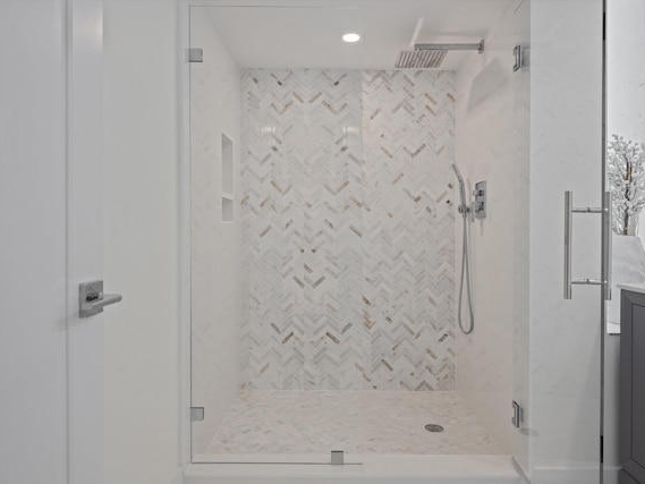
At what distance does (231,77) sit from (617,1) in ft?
6.31

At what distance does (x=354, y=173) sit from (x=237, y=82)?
0.64 m

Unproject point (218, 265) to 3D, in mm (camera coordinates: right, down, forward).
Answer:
(-458, 105, 2349)

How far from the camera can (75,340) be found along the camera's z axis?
1.09 m

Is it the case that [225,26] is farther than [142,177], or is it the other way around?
[225,26]

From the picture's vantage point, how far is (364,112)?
2.41m

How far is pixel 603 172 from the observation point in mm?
1782

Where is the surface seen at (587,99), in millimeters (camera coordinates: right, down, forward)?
(1045, -563, 2083)

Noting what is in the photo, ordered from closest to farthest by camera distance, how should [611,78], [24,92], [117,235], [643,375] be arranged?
[24,92] → [117,235] → [643,375] → [611,78]

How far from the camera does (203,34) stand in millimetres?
2362

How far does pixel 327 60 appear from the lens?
2.30m

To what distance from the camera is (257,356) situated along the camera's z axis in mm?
2345

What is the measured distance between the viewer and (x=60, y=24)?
1.05 meters

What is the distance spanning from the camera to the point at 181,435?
7.56ft

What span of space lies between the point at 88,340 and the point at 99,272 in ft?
0.52

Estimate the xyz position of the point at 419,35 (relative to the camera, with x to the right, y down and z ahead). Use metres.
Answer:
(0.51, -1.07, 2.76)

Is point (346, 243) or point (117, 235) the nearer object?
point (117, 235)

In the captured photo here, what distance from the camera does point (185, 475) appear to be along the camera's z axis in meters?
2.28

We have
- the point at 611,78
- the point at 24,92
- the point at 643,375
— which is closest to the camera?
the point at 24,92

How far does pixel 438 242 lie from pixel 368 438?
3.94ft

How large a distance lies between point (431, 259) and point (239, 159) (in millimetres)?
1257

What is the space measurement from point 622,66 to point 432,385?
6.25 ft

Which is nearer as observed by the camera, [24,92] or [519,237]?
[24,92]
